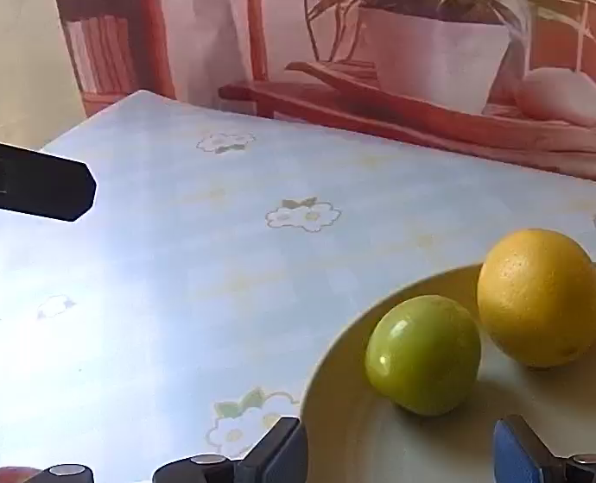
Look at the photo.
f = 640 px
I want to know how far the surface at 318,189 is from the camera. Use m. 0.431
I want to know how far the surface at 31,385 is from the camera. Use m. 0.313
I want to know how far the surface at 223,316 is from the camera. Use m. 0.337
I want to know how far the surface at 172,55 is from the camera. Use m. 0.705
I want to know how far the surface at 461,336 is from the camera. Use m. 0.238
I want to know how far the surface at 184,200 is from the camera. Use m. 0.445
